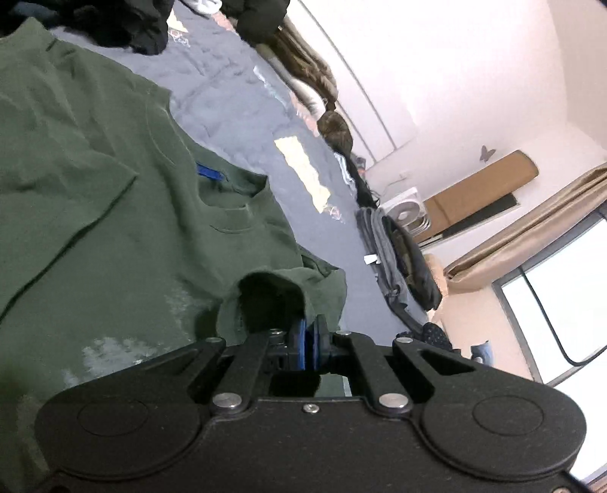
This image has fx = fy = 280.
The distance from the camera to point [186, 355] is 8.0cm.
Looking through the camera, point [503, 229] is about 150.9cm away.
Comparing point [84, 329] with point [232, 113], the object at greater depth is point [232, 113].
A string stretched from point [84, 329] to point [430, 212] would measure 209.0cm.
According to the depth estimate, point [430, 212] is 192.2cm from the camera.
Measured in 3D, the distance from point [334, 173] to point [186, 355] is 92.0cm.
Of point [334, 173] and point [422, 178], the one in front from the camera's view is point [334, 173].
